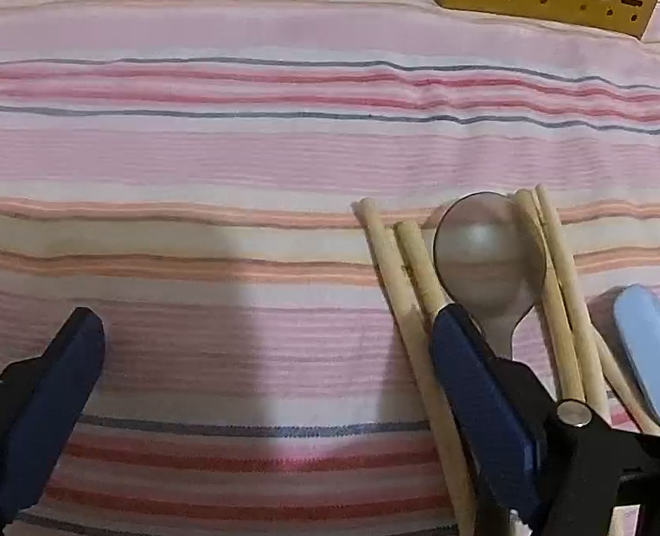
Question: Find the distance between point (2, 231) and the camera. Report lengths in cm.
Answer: 12.7

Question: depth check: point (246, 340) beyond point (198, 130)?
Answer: No

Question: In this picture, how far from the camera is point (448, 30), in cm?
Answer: 20.6

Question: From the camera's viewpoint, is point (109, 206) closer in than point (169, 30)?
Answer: Yes

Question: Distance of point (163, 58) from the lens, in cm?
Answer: 17.3

